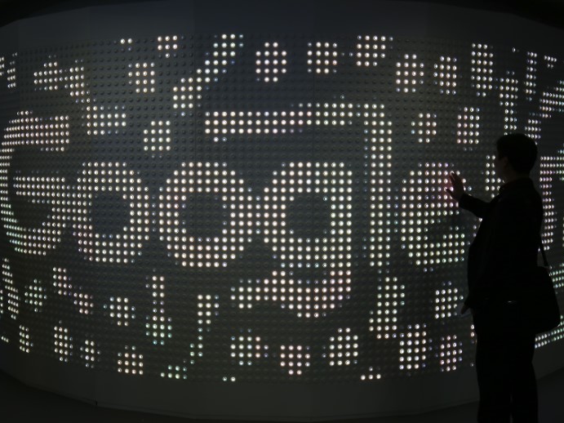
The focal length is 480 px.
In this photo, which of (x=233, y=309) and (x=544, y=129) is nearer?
(x=233, y=309)

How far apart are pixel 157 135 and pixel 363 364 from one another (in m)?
2.22

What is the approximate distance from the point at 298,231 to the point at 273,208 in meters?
0.24

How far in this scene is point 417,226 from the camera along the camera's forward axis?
3.54 metres

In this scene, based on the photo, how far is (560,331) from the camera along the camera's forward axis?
173 inches

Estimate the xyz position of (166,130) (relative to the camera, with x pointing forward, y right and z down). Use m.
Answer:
(3.36, -0.82, -0.57)

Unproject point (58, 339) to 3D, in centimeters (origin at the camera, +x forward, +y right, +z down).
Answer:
(378, -179, 102)

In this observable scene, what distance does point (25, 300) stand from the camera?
3.94 m

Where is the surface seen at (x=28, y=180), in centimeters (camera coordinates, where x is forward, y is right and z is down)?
(386, -207, -25)

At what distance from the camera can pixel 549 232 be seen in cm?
419

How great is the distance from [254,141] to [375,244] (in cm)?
113

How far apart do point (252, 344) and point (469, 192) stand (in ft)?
6.46

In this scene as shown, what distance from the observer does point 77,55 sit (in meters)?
3.54

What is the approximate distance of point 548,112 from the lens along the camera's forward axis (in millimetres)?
4144

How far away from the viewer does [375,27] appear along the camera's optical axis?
11.1 feet

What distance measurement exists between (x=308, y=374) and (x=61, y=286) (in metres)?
2.03

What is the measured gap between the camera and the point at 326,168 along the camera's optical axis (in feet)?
11.0

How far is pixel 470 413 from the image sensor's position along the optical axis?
12.0ft

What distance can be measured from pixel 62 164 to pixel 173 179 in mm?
978
